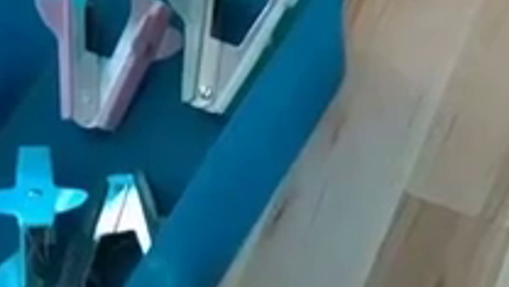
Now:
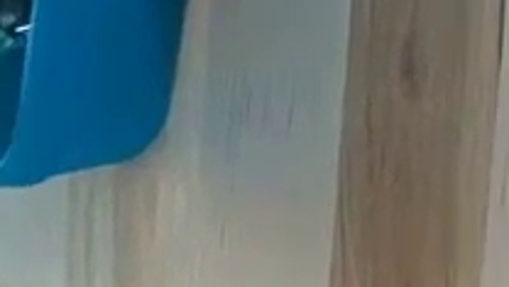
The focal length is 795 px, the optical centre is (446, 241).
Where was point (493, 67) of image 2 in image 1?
out of view
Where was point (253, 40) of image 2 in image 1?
out of view
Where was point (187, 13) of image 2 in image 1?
out of view
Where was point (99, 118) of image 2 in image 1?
out of view
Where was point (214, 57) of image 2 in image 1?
out of view
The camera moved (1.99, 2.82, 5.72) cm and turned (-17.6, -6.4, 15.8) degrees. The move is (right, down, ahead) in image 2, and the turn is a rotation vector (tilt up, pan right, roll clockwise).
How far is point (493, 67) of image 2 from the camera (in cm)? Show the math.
Match in image 1: out of view, so can't triangulate
Depth: about 21.8 cm
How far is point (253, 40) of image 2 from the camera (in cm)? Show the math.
Match in image 1: out of view, so can't triangulate
Depth: about 23.2 cm
